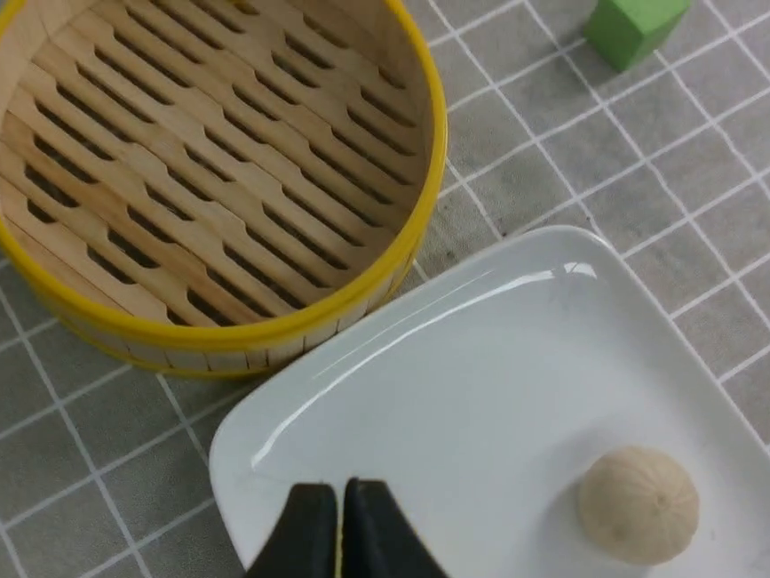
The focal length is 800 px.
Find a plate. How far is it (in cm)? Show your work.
Location: (526, 367)
Endpoints: (217, 433), (755, 433)
Apparent span = 755 − 217 = 538 px
Actual span ≈ 27.5 cm
Distance = focal length × actual span / apparent span = 800 × 27.5 / 538 = 40.9 cm
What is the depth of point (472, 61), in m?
0.486
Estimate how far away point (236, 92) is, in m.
0.429
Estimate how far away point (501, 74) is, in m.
0.484
